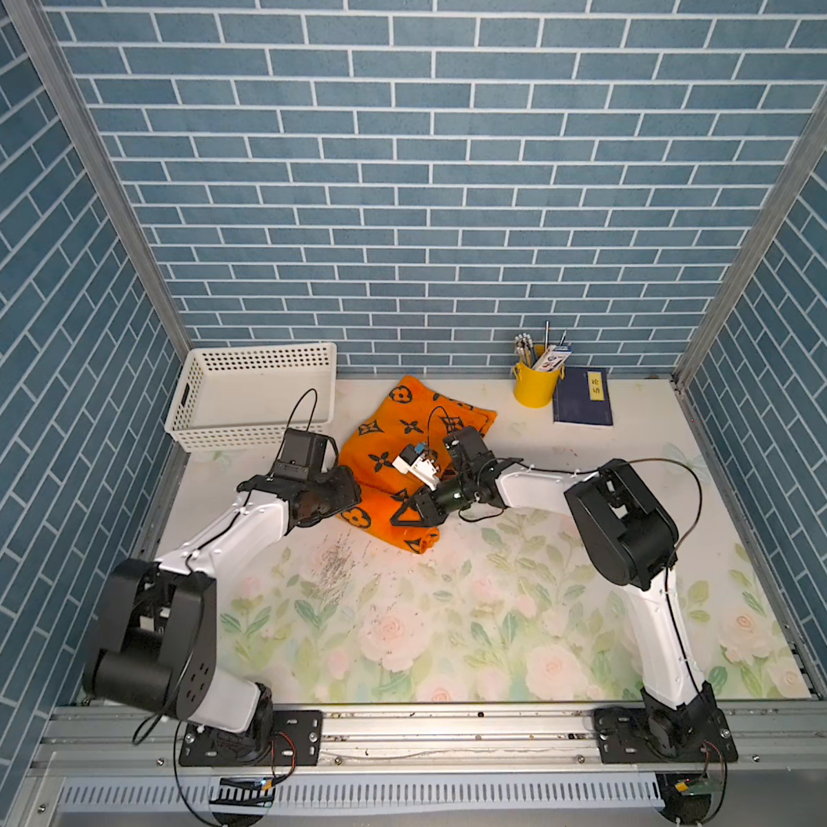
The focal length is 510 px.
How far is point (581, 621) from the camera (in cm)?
86.8
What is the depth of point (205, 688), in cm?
47.5
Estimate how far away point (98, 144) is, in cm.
84.2
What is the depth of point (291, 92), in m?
0.795
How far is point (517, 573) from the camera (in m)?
0.922
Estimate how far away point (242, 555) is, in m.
0.556
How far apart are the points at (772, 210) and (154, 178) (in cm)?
111.2
